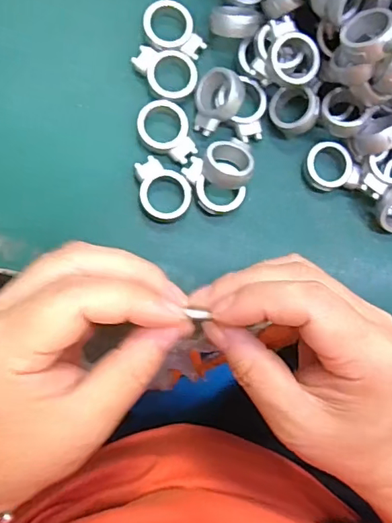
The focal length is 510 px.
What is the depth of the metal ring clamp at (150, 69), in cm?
26.7
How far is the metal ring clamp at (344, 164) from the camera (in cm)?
28.1
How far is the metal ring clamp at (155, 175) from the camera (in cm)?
26.4
